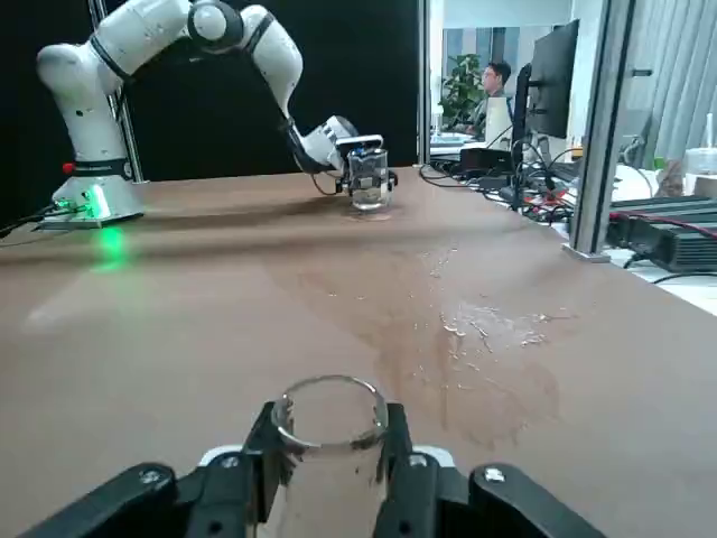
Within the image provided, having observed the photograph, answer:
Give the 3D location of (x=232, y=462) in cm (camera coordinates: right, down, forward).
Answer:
(-3.2, 4.7, 10.7)

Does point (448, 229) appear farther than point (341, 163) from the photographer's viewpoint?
No

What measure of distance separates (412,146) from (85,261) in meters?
1.334

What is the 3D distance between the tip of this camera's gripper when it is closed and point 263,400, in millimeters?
258

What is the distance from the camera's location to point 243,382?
0.420 metres

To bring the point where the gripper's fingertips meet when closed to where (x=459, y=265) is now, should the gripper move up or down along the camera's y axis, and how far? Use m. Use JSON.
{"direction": "up", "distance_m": 0.064}

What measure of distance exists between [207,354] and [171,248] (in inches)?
17.95

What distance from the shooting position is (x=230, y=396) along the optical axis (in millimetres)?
400

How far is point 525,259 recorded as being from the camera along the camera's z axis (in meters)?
0.712

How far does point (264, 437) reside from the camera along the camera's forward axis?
0.405ft

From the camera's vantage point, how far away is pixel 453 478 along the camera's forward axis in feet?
0.363

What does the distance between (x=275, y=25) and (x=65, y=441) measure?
93.6cm

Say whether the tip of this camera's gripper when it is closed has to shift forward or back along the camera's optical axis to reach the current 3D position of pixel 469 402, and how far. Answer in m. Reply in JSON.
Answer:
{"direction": "forward", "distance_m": 0.222}

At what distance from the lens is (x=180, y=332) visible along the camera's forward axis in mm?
522

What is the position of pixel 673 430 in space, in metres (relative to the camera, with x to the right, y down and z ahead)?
(0.245, 0.125, 0.336)

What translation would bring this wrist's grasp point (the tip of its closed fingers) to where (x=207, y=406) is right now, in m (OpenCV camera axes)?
(-0.128, 0.067, 0.232)

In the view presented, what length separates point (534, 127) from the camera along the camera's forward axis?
155.5 centimetres

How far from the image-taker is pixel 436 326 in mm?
510

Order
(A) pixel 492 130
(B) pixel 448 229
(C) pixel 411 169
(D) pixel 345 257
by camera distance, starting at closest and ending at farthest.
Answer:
1. (D) pixel 345 257
2. (B) pixel 448 229
3. (C) pixel 411 169
4. (A) pixel 492 130

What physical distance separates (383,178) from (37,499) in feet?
2.898

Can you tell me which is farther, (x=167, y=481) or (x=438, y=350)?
(x=438, y=350)

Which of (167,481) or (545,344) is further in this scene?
(545,344)

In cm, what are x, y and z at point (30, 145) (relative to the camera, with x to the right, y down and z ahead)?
(-82.7, -31.6, 108.1)

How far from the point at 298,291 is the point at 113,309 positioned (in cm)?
25.2

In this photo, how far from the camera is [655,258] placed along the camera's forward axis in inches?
26.52

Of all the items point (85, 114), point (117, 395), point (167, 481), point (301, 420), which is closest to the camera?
point (167, 481)
